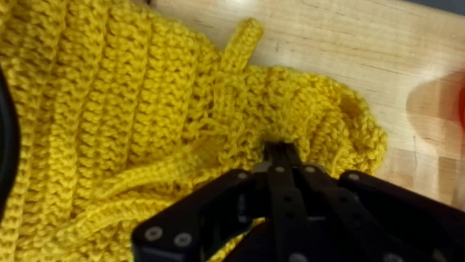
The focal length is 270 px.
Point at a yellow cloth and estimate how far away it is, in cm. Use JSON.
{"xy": [150, 112], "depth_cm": 15.3}
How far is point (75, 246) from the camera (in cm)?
15.0
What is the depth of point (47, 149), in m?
0.14
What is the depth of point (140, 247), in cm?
7.9
